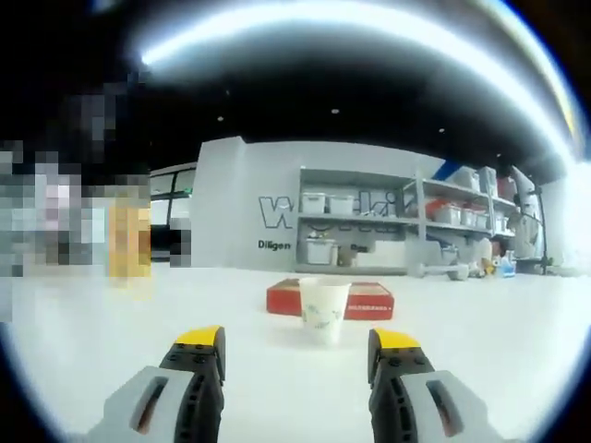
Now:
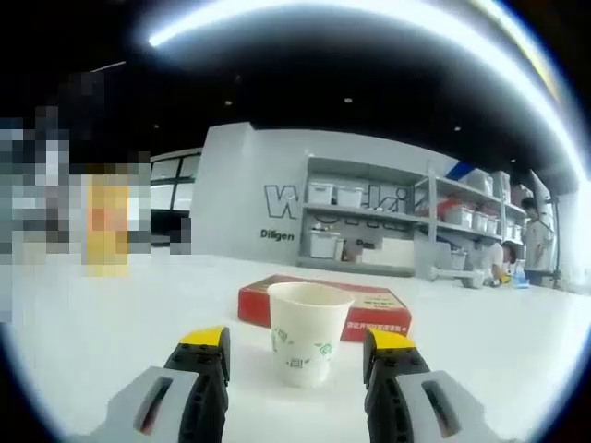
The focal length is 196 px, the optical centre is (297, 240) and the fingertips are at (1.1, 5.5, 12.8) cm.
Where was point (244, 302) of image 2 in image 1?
[271, 298]
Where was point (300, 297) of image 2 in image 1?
[325, 283]
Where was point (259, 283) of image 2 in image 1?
[280, 284]
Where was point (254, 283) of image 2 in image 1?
[275, 285]
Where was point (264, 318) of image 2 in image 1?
[290, 308]
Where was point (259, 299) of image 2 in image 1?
[285, 295]
